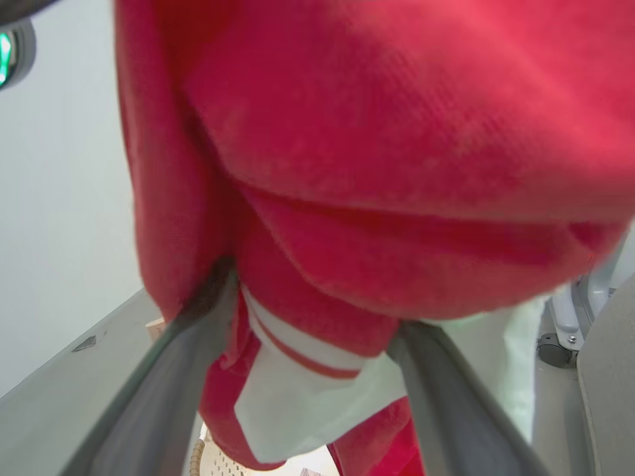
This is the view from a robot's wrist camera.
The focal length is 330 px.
- How do point (20,217) and point (438,371) compare, which is closer to the camera?
- Point (438,371)
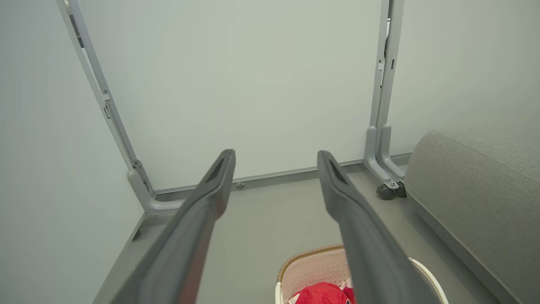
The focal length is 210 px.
- How do point (333,50) and point (469,159) compare, which is closer to the camera?
- Point (469,159)
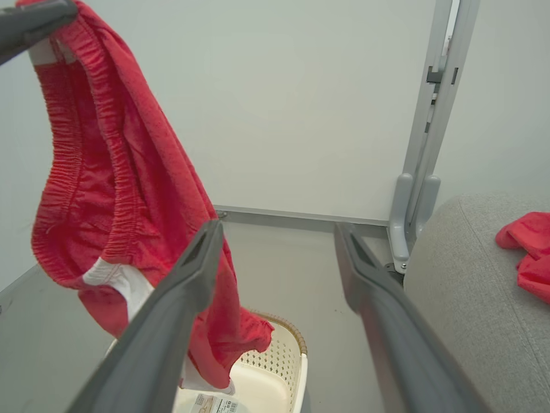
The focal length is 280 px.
- How do point (92,37) and point (34,175) compare, which is closer to the camera?
- Point (92,37)
